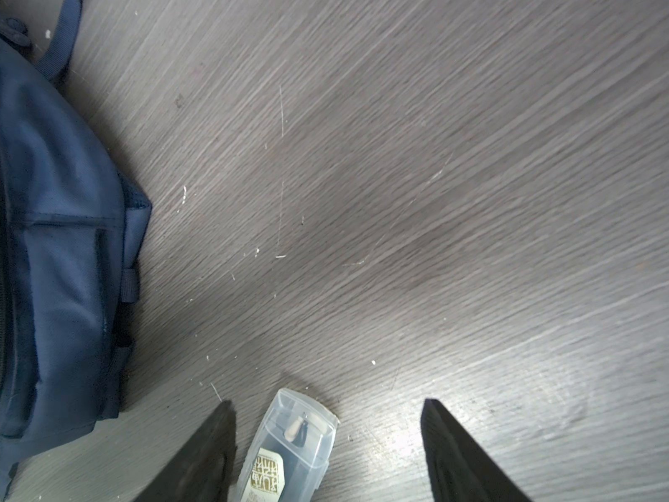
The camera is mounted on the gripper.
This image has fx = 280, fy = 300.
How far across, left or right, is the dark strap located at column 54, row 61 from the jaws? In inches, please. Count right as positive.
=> -9.9
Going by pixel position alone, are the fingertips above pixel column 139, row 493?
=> yes
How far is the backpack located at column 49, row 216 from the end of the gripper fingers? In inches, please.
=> 8.4
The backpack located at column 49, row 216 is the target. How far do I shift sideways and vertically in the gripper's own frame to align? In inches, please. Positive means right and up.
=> [-7.2, 1.1]
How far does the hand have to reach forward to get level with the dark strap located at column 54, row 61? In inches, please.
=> 8.8
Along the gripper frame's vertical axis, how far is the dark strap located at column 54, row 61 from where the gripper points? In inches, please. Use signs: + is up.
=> 4.6
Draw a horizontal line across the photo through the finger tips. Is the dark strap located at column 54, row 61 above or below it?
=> above
